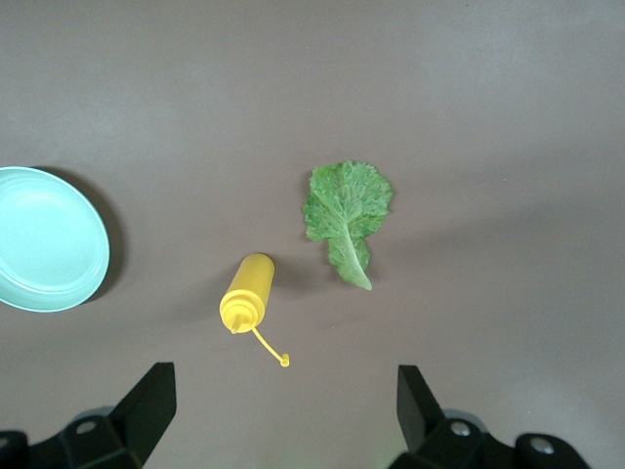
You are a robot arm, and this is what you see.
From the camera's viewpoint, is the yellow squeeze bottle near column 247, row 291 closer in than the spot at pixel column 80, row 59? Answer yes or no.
Yes

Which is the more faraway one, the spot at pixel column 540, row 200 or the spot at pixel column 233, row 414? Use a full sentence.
Of the spot at pixel column 540, row 200 and the spot at pixel column 233, row 414, the one farther from the camera is the spot at pixel column 233, row 414.

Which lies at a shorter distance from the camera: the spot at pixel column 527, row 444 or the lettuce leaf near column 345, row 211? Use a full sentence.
In the depth comparison of the spot at pixel column 527, row 444 and the lettuce leaf near column 345, row 211, the closer one is the spot at pixel column 527, row 444.

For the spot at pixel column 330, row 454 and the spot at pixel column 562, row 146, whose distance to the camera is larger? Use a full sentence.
Depth comparison of the spot at pixel column 330, row 454 and the spot at pixel column 562, row 146: the farther is the spot at pixel column 330, row 454.

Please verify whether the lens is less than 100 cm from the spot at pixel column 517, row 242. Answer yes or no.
Yes

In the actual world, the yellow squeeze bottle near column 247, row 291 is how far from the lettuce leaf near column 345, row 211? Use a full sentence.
The segment joining the yellow squeeze bottle near column 247, row 291 and the lettuce leaf near column 345, row 211 has a length of 17.0 cm.

